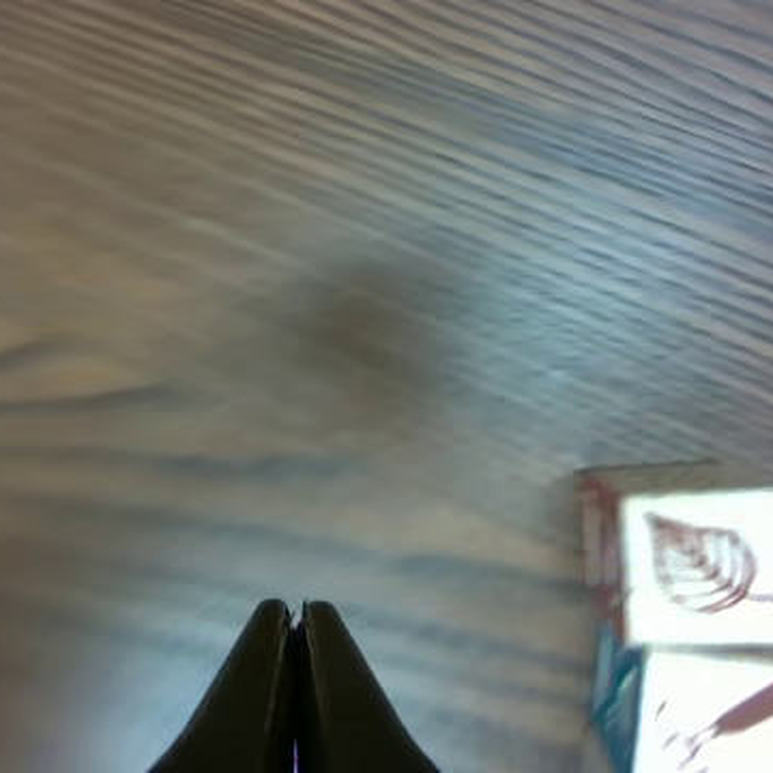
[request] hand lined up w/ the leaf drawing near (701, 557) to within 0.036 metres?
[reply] no
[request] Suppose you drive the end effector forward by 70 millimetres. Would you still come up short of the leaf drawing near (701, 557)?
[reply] no
